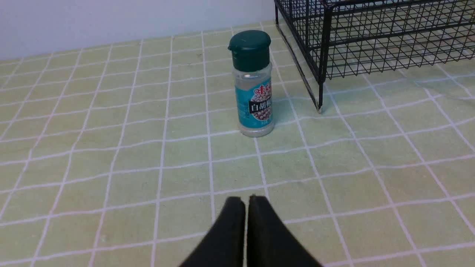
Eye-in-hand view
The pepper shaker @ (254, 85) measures 0.034 metres across.
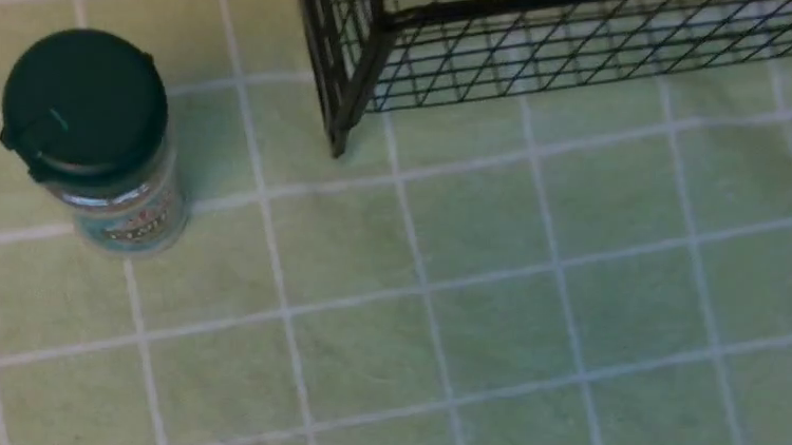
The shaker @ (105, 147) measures 0.034 metres across.
